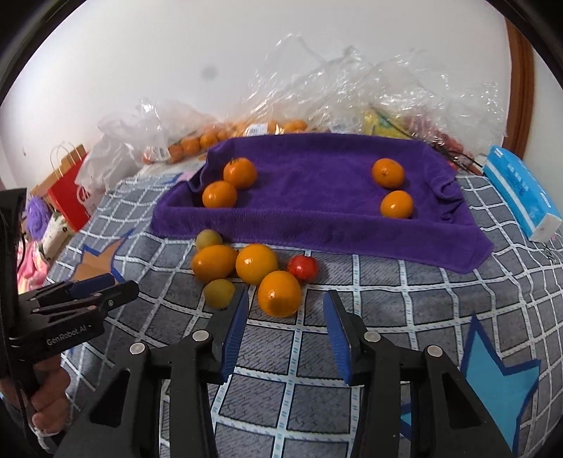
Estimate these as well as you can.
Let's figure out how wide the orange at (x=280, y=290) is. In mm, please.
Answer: Just about 31 millimeters.
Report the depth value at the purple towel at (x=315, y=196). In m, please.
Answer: 0.25 meters from the camera.
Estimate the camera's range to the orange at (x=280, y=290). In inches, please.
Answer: I'd estimate 6 inches.
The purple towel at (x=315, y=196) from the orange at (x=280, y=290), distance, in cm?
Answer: The distance is about 14 centimeters.
